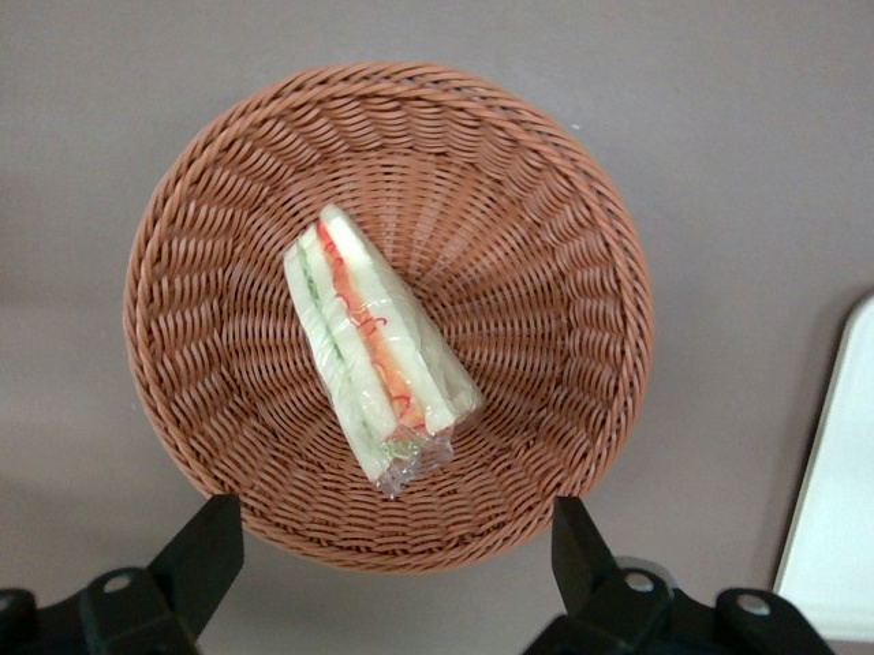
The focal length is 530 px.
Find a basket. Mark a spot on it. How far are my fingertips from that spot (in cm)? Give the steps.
Where the fingertips would meet: pixel (401, 504), depth ~ 16.3 cm
Basket: pixel (546, 272), depth ~ 32.0 cm
Forward = object depth - fingertip depth = 32.0 - 16.3 = 15.7 cm
Right of the fingertips ~ 7.6 cm
Down from the fingertips ~ -9.0 cm
Total distance = sqrt(forward**2 + right**2 + down**2) = sqrt(15.7**2 + 7.6**2 + (-9.0)**2) = 19.6 cm
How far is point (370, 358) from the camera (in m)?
0.240
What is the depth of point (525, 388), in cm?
33.8
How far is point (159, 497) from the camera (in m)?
0.380
